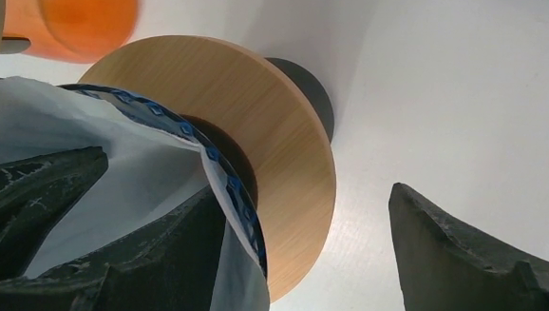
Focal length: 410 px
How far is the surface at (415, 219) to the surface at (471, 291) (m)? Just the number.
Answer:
0.039
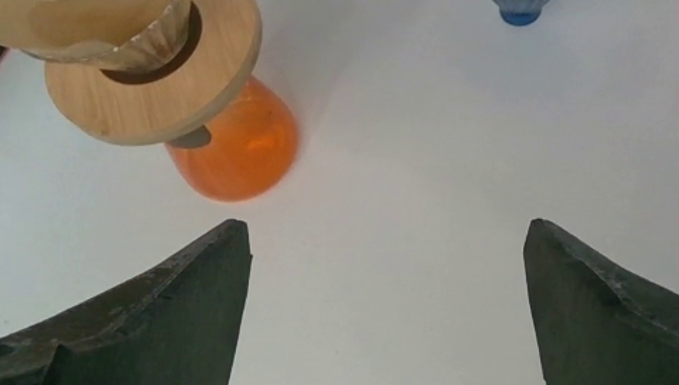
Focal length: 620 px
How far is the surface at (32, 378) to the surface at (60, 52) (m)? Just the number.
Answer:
0.228
